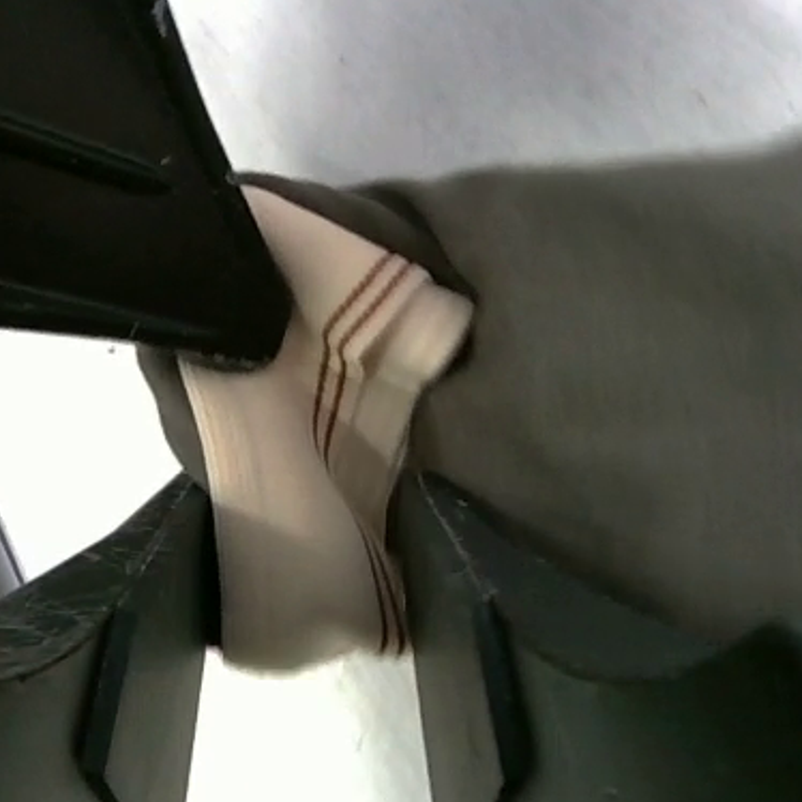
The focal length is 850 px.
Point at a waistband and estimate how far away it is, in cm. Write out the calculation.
Position in the image: (296, 479)
Edges: (261, 669), (346, 227)
Apparent size = √((346 − 261)² + (669 − 227)²) = 450 px
Real size ≈ 7.5 cm
Depth = focal length × real size ÷ apparent size = 850 × 7.5 ÷ 450 = 14.2 cm
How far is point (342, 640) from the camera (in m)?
0.14
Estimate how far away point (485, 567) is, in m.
0.10
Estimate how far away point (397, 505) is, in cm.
15.3
